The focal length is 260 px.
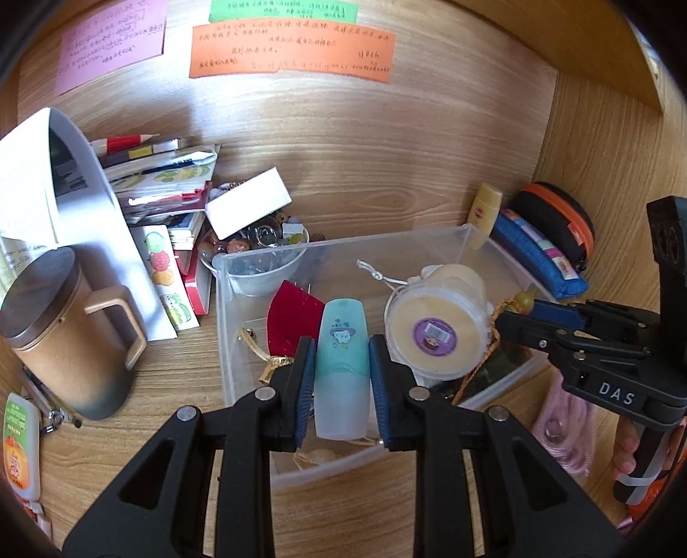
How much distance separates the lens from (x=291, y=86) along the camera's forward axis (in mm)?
208

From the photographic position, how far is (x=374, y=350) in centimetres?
10.7

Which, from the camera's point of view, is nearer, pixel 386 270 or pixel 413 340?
pixel 413 340

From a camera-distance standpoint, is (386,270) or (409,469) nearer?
(409,469)

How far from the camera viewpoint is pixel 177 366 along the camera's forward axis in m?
0.18

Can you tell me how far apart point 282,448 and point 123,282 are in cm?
17.9

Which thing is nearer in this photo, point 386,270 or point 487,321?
point 487,321

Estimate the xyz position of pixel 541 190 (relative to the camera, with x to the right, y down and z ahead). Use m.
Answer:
(0.308, -0.135, 0.308)

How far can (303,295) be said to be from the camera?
208mm

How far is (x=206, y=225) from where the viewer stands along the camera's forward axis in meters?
0.22

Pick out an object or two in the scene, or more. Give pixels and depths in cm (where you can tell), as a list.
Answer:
- teal tube (342,365): 10.7 cm
- clear plastic bin (241,344)

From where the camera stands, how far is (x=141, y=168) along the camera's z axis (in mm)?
148

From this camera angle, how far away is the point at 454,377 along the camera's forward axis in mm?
149

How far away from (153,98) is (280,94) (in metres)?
0.13

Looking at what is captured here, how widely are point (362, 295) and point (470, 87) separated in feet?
1.00

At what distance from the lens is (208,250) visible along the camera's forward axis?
21.1cm

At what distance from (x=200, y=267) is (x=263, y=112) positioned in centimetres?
16.4

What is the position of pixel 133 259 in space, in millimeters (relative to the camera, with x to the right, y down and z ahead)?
(-150, -13, 144)
